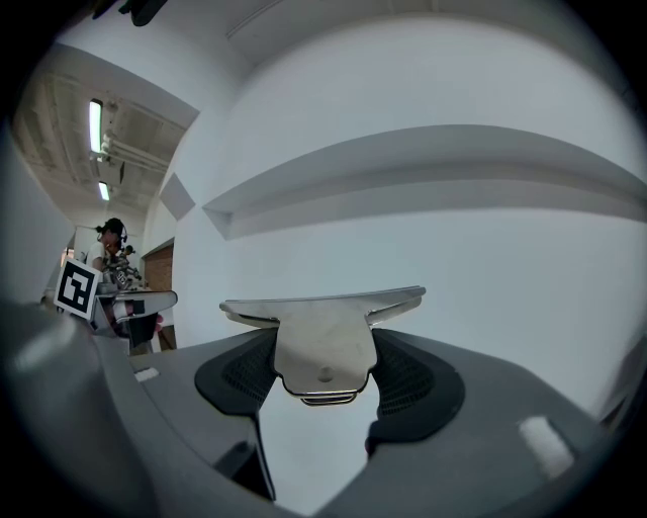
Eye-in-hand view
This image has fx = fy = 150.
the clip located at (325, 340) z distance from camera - 8 centimetres.
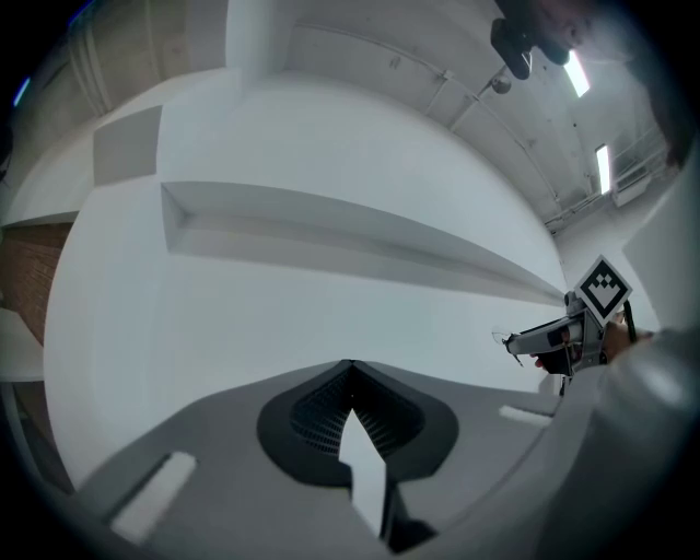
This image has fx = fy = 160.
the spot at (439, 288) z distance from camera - 60 centimetres.
